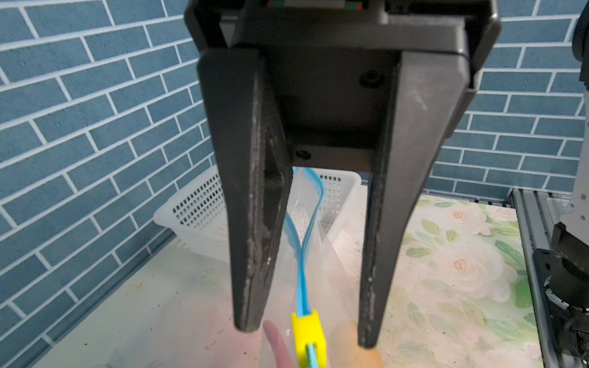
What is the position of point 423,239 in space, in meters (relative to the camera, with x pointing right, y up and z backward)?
(0.269, -0.108, -0.573)

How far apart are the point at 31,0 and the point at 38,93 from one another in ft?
0.373

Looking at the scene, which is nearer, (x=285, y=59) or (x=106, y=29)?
(x=285, y=59)

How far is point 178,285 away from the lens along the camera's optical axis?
55.7cm

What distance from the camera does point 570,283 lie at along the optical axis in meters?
0.382

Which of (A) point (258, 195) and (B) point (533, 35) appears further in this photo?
(B) point (533, 35)

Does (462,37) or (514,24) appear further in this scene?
(514,24)

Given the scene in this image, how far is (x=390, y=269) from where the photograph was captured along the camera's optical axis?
0.272 ft

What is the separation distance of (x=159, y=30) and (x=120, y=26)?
0.271ft

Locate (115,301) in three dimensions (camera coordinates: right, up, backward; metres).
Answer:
(-0.326, -0.204, -0.544)

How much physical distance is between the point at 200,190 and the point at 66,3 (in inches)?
13.31

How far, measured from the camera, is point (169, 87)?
67.4cm

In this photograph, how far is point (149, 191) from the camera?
2.132 ft

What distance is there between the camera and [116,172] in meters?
0.583

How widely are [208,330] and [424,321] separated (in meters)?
0.349

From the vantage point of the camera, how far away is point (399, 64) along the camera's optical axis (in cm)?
7.8

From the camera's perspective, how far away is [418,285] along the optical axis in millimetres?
481
